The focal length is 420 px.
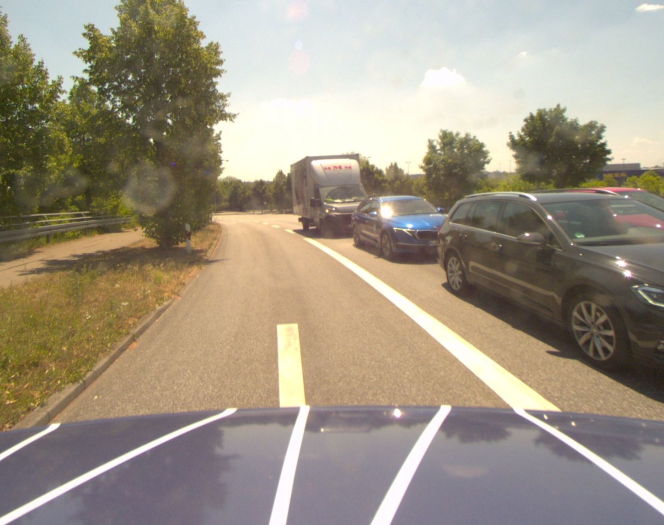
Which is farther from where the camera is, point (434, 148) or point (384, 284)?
point (434, 148)

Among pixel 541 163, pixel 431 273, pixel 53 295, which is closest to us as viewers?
pixel 53 295

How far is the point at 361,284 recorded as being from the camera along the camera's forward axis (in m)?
7.93

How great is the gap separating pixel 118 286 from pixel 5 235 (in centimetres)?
720

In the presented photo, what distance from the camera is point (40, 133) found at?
12090 mm

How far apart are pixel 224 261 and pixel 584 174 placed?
3242 cm

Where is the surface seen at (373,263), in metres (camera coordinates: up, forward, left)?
(0.00, 9.95, -0.93)

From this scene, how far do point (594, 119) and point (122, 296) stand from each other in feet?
123

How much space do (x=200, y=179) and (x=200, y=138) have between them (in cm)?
1180

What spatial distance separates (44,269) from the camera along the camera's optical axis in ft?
32.8

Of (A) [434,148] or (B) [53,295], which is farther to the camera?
(A) [434,148]

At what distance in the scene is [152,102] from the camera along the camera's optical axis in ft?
38.9

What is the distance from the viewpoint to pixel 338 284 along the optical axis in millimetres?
8023

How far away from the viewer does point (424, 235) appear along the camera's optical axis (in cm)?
914

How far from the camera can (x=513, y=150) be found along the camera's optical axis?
35.7 meters

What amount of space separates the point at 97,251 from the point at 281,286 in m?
9.10

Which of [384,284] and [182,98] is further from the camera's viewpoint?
[182,98]

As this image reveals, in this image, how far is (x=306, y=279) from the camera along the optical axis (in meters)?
8.63

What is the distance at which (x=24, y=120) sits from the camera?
1126cm

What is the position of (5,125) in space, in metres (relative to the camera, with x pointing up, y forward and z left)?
(3.96, 11.11, 9.59)

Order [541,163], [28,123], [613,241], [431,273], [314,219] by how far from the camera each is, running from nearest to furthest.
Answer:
[613,241] → [431,273] → [28,123] → [314,219] → [541,163]

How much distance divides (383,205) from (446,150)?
34.8m

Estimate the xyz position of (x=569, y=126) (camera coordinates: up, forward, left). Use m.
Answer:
(10.53, 32.12, -18.22)
